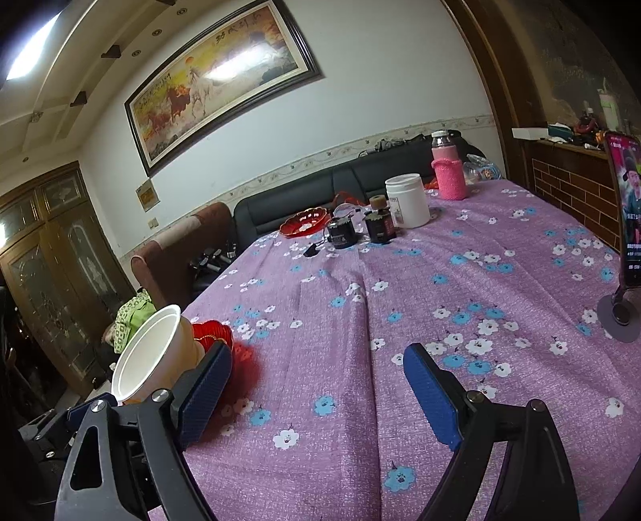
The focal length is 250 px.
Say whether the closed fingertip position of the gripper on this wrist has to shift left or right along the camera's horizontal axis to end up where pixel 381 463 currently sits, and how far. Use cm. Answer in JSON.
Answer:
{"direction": "right", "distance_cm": 5.0}

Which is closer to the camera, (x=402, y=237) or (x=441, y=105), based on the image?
(x=402, y=237)

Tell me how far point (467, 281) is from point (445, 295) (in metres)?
0.040

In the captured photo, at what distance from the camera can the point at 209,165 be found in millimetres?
1847

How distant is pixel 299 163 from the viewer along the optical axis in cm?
173.1

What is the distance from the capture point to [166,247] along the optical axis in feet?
4.335

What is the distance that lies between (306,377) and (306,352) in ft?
0.139

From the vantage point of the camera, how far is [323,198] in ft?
5.114

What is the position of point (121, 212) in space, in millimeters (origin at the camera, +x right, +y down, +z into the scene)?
(-2418, -799, 2269)

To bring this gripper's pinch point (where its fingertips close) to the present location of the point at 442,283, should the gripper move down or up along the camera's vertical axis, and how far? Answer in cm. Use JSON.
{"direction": "up", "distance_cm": 2.7}

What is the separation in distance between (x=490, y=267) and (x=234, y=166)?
200.6 centimetres

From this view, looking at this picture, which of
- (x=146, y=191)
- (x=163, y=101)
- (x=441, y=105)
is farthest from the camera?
(x=146, y=191)

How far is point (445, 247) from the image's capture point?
0.374 metres

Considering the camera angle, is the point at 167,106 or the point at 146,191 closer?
the point at 167,106

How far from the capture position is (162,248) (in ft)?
4.225

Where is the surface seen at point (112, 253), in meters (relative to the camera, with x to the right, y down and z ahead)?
(-2.804, -0.317, 2.511)

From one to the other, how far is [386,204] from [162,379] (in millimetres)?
475

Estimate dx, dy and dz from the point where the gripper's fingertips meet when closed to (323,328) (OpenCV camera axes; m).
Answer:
(0.008, 0.034, 0.199)

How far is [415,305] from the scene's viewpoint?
0.983 feet

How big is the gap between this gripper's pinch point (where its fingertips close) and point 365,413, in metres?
0.114

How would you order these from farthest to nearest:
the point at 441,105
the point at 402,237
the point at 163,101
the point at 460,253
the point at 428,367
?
the point at 163,101, the point at 441,105, the point at 402,237, the point at 460,253, the point at 428,367

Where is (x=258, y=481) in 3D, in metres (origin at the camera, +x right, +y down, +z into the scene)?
(-0.052, 0.183, 0.159)

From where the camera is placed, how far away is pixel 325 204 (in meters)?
1.575

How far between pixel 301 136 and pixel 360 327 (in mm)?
1739

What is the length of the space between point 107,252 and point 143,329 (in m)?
3.379

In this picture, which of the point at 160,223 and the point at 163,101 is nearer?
the point at 163,101

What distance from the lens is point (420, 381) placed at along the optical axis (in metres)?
0.093
